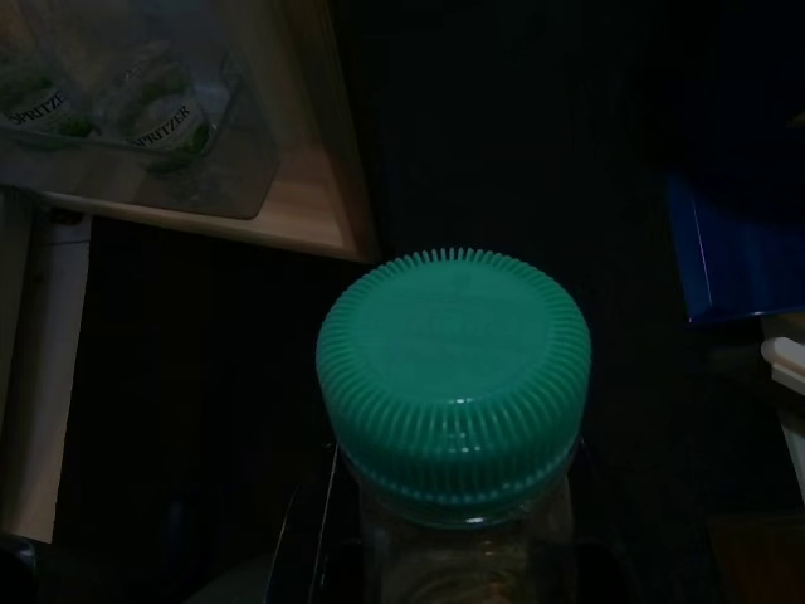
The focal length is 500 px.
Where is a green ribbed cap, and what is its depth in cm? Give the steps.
Position in the image: (454, 352)
Endpoints: (318, 372), (587, 388)
Span in pixels = √((587 - 318)² + (388 - 372)²) = 269 px
Actual span ≈ 3.5 cm
Depth = focal length × actual span / span in pixels = 500 × 3.5 / 269 = 6.5 cm
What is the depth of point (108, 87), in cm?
27.2
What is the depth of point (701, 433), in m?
0.588
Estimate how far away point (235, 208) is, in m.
0.348
